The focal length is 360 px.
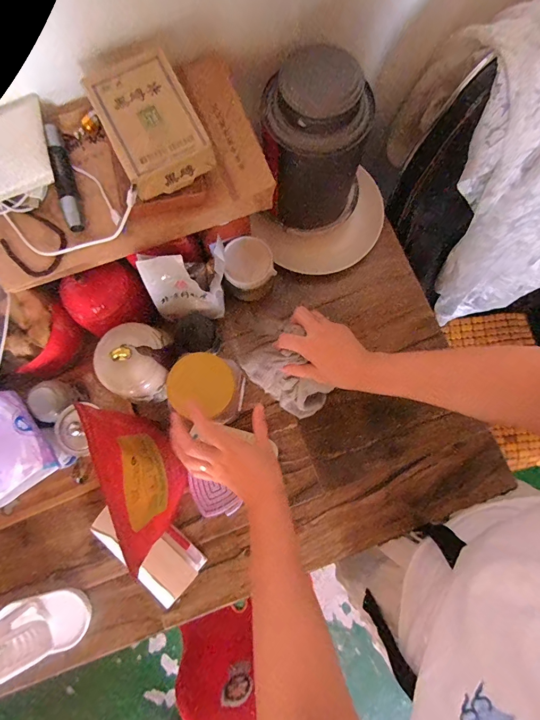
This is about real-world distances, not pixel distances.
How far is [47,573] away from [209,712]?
504 mm

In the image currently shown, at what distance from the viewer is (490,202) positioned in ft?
1.833

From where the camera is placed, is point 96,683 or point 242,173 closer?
point 242,173

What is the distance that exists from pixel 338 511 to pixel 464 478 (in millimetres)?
211

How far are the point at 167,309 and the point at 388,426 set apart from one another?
412mm

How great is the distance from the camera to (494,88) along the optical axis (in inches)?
17.57

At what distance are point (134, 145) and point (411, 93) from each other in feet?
1.769

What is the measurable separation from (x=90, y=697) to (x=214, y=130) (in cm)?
166.1

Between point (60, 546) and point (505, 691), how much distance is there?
61.7cm

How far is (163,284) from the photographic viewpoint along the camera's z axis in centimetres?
51.1

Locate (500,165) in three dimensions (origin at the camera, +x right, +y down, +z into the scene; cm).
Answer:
(32.1, -27.1, 50.7)

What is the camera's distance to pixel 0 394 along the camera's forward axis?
497 millimetres

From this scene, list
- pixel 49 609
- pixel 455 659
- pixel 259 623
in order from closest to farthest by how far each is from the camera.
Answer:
pixel 455 659, pixel 259 623, pixel 49 609

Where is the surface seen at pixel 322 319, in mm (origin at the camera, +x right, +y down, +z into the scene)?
(73, -56, 507)

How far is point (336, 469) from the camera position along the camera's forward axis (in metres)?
0.613

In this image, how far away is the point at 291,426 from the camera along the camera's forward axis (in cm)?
61.7

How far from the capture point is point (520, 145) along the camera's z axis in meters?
0.483

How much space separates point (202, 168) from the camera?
421mm

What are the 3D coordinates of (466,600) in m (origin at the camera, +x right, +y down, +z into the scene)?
(0.157, 0.192, 0.291)

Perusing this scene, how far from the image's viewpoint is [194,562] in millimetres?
550

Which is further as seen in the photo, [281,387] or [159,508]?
[281,387]

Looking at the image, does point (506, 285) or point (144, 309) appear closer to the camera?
point (144, 309)

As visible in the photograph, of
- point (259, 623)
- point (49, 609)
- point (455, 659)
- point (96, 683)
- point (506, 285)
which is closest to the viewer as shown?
point (455, 659)
